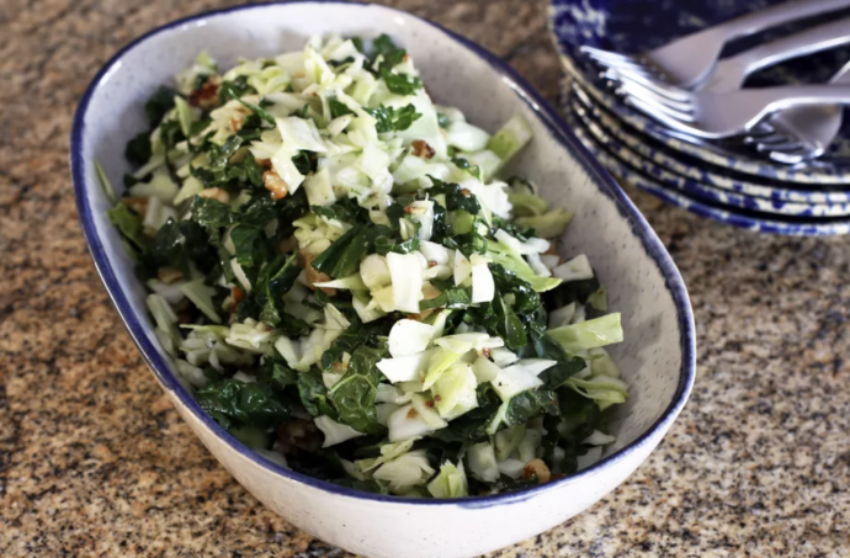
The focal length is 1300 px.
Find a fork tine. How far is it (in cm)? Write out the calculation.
Pixel: (651, 84)
Endpoints: (609, 70), (689, 97)
Size in the image = √((689 - 609)² + (97 - 70)²) = 84 px
True size ≈ 4.5 cm
Depth = focal length · true size / size in the image = 1300 · 4.5 / 84 = 69.6 cm
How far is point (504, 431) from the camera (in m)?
0.555
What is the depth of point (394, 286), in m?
0.549
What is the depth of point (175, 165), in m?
0.662
